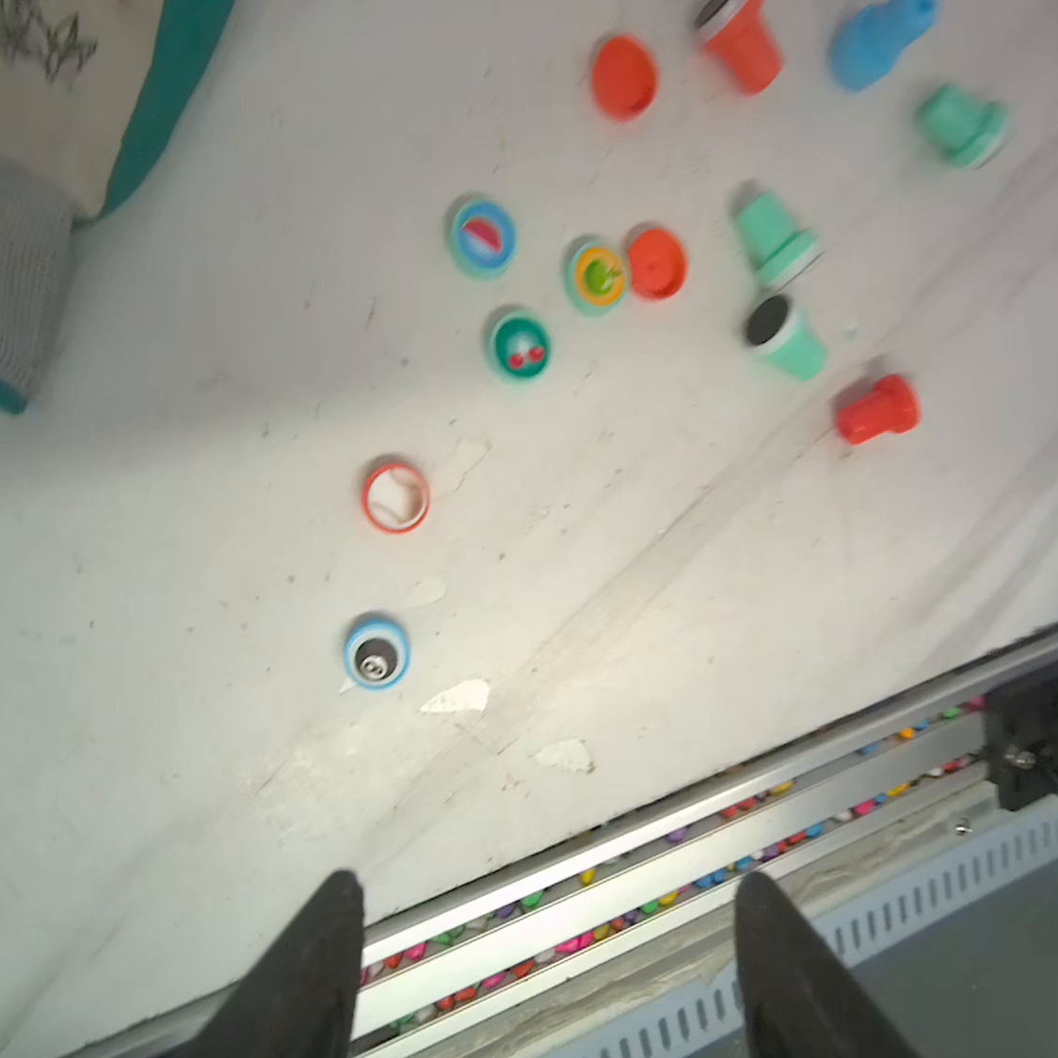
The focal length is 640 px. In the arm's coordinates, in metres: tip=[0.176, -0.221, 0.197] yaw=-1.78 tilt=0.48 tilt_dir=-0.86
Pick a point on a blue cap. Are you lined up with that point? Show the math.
Blue cap: at (376, 650)
Where the gripper would land: (427, 639)
Gap right in the picture ≈ -0.020 m
Gap up in the picture ≈ -0.001 m
Picture right, in the arm's axes = (cos(yaw), sin(yaw)) = (cos(-1.78), sin(-1.78)) = (-0.208, -0.978)
Picture up, in the arm's axes = (-sin(yaw), cos(yaw)) = (0.978, -0.208)
Move = gap right × picture right + gap up × picture up = -0.020 × (-0.208, -0.978) + (-0.001) × (0.978, -0.208) = (0.003, 0.020) m
New position = tip + move = (0.176, -0.221) + (0.003, 0.020) = (0.179, -0.201) m
Length of the move = √(0.003² + 0.020²) = 0.02022 m
Lined up (within 0.02 m)? 0.02022 ≥ 0.02, so no
